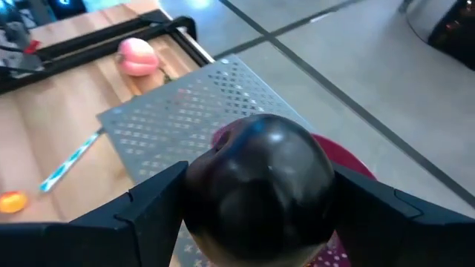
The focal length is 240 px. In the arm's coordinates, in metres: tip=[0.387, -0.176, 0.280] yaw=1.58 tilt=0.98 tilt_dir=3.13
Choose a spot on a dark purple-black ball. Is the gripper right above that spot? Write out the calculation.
Dark purple-black ball: at (255, 188)
Where the gripper would land: (260, 173)
Offset right in the image ≈ -0.005 m
Offset up in the image ≈ -0.018 m
Image right, in the arm's axes = (cos(yaw), sin(yaw)) = (cos(1.58), sin(1.58)) = (-0.009, 1.000)
Image up, in the arm's axes = (-sin(yaw), cos(yaw)) = (-1.000, -0.009)
Move = offset right × image right + offset up × image up = -0.005 × (-0.009, 1.000) + (-0.018) × (-1.000, -0.009) = (0.018, -0.005) m
New position = tip + move = (0.387, -0.176) + (0.018, -0.005) = (0.405, -0.181) m
Distance to move = √(0.018² + (-0.005)²) = 0.019 m
Lined up (within 0.02 m)? 0.019 < 0.02, so yes
